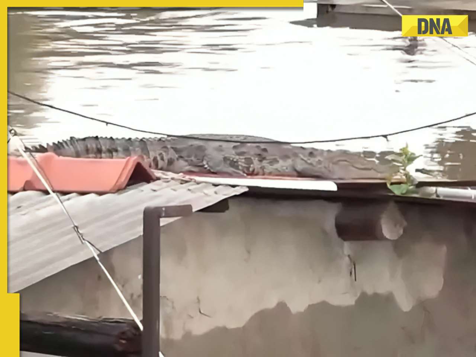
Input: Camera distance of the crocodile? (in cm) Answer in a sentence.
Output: Looking through the camera, the crocodile is about 413 cm away.
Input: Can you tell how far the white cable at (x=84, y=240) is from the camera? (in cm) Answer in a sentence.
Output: The photo places the white cable at (x=84, y=240) at a depth of 400 cm.
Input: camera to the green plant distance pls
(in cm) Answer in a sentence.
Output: Along the camera's viewing axis, the green plant is 407 cm out.
